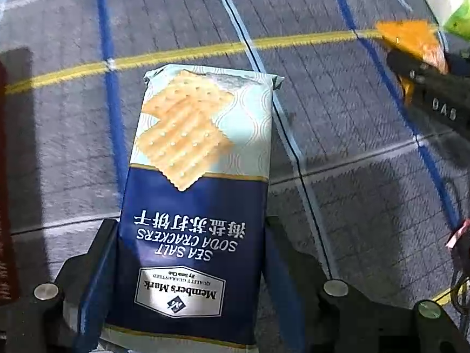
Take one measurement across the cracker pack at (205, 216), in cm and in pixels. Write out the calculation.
True span ≈ 4.8 cm
Edge pixels: (122, 204), (263, 225)
Span in pixels = sqrt((263 - 122)^2 + (225 - 204)^2) = 143 px
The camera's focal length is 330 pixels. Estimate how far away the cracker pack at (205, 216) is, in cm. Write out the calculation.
Distance from the camera = focal length * true span / span in pixels = 330 * 4.8 / 143 = 11.1 cm
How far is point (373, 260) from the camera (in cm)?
16.7
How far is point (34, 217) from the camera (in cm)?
17.4
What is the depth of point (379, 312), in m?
0.066
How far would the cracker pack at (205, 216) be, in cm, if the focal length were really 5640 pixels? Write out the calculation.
Distance from the camera = focal length * true span / span in pixels = 5640 * 4.8 / 143 = 189.3 cm
